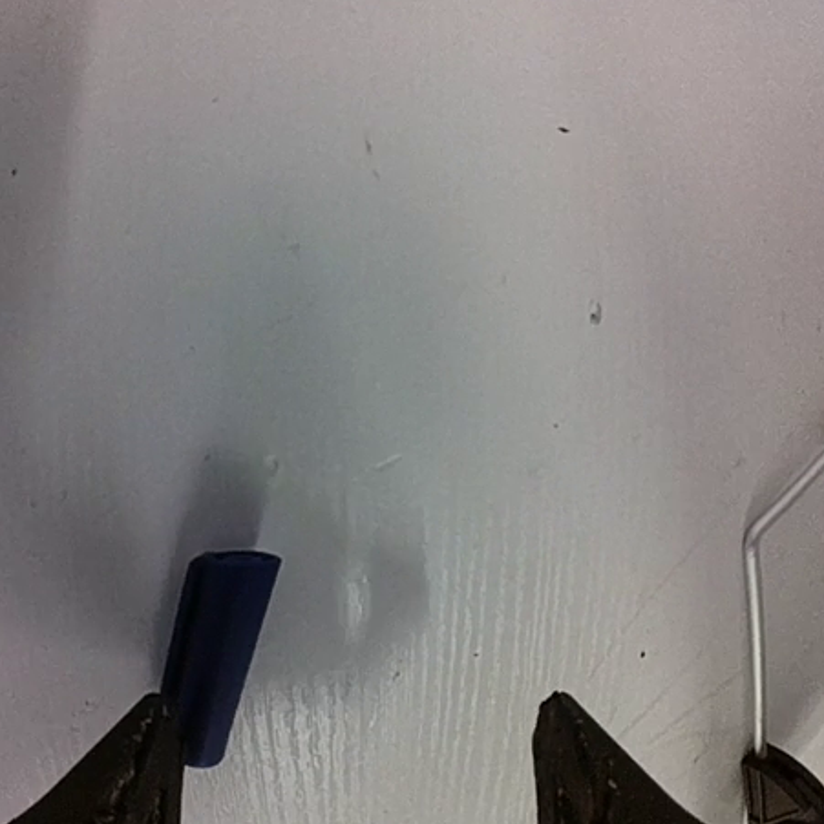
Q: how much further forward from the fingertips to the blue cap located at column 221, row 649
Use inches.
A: 0.4 in
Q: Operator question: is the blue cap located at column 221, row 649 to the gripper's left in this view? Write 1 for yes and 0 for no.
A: 1
